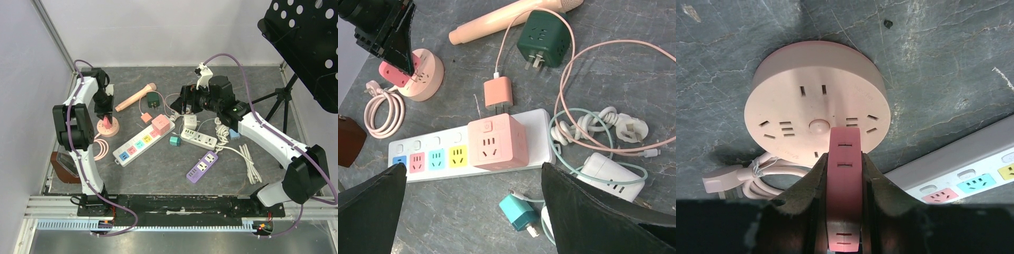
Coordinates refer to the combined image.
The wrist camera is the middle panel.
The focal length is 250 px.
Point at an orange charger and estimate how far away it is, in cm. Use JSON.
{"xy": [497, 93], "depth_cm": 38.9}
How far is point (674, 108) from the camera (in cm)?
29.8
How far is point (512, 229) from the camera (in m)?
0.361
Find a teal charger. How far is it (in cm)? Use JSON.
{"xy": [518, 213], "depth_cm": 32.0}
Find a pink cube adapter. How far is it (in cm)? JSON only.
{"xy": [497, 141], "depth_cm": 30.2}
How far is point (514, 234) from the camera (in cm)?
35.8
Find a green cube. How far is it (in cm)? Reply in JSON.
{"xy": [542, 39], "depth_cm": 33.9}
